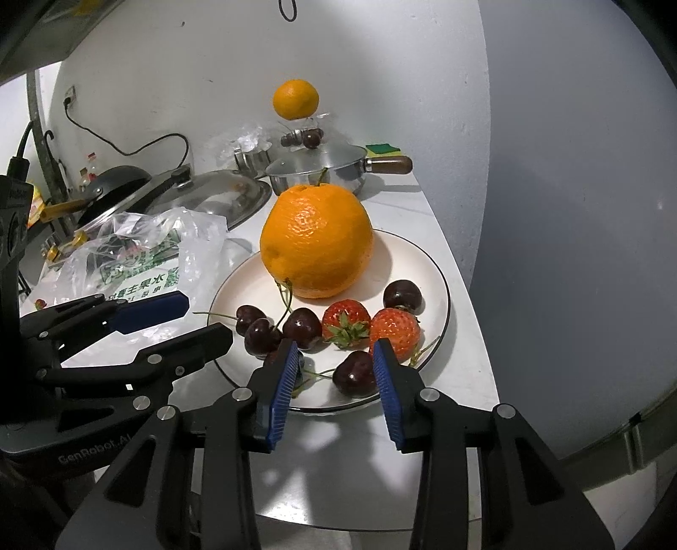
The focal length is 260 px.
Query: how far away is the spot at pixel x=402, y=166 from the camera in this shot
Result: 13.9 in
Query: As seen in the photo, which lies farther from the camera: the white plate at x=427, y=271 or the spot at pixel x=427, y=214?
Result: the spot at pixel x=427, y=214
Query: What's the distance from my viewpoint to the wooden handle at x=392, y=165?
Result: 14.1 in
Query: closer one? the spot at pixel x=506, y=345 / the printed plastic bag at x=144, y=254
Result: the printed plastic bag at x=144, y=254
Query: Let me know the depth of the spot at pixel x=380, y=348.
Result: 4.4 in
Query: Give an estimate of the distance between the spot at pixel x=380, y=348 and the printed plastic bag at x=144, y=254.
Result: 15.6 in
